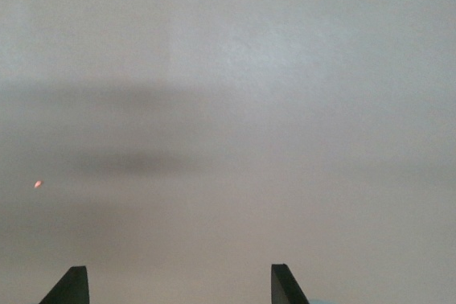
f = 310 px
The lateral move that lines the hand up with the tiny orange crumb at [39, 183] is 0.24 m left.
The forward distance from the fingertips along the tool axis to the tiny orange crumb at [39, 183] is 0.33 m.
